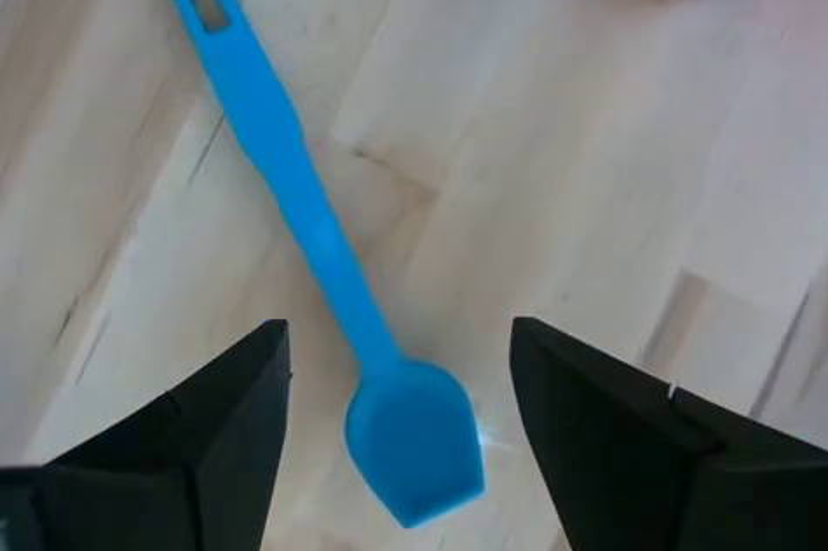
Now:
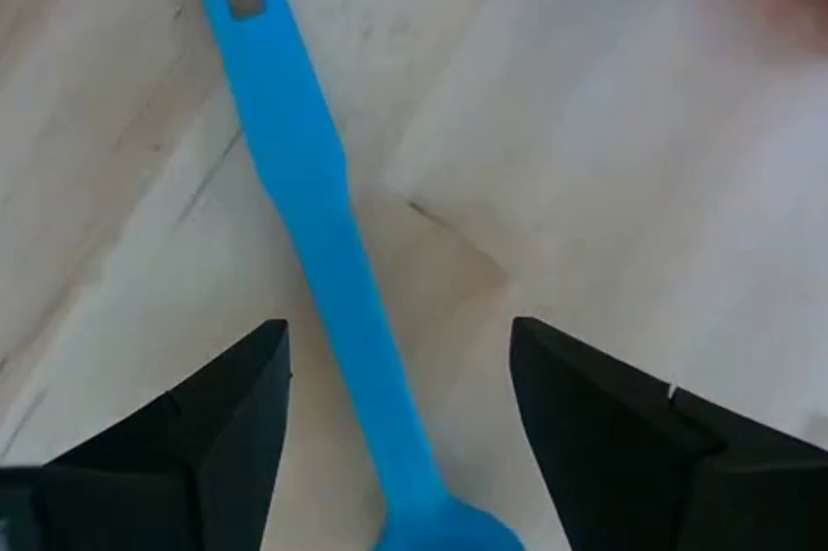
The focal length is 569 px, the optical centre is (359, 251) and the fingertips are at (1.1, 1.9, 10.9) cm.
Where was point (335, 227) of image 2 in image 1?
[303, 181]
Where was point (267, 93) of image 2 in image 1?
[239, 85]
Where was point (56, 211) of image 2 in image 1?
[98, 190]
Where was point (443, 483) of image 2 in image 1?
[403, 352]
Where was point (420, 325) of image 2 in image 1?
[374, 237]
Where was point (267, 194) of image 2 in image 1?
[250, 161]
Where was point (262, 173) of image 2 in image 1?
[244, 147]
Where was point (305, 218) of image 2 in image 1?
[278, 171]
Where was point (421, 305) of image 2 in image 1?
[373, 223]
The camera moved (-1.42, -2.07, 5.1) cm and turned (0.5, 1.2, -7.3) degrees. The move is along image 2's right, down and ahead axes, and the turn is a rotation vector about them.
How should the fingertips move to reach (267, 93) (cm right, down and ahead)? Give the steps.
In image 1: (239, 85)
Lens distortion: small
Without the rotation = (239, 85) rotated by (-0.5, -1.2, 7.3) degrees = (249, 75)
Disparity in x = 249 - 267 = -18 px
Pixels from centre = 249 - 359 = -110 px
Depth = (focal length · move right - pixels from centre · move ahead) / disparity = (569 · (-1.42) - (-110) · 5.1) / (-18) = (-807.98 - (-561)) / (-18) = -246.98 / (-18) = 13.7 cm
Right of the camera = (x - centre x) · depth / focal length = (267 - 359) · 13.7 / 569 = -2.2 cm
Down from the camera = (y - centre y) · depth / focal length = (93 - 251) · 13.7 / 569 = -3.8 cm
Offset = (right, down, depth) - fingertips = (-2.2, -3.8, 13.7) - (1.1, 1.9, 10.9) = (-3.3, -5.7, 2.8) cm
Between the fingers? no
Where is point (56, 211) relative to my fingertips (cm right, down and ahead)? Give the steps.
In image 1: (98, 190)
Lens distortion: small
Without the rotation = (98, 190) rotated by (-0.5, -1.2, 7.3) degrees = (93, 161)
Disparity in y = 161 - 211 = -50 px
Pixels from centre = 161 - 251 = -90 px
Depth = (focal length · move down - pixels from centre · move ahead) / disparity = (569 · (-2.07) - (-90) · 5.1) / (-50) = (-1177.83 - (-459)) / (-50) = -718.83 / (-50) = 14.4 cm
Right of the camera = (x - centre x) · depth / focal length = (56 - 359) · 14.4 / 569 = -7.7 cm
Down from the camera = (y - centre y) · depth / focal length = (211 - 251) · 14.4 / 569 = -1.0 cm
Offset = (right, down, depth) - fingertips = (-7.7, -1.0, 14.4) - (1.1, 1.9, 10.9) = (-8.8, -2.9, 3.5) cm
Between the fingers? no
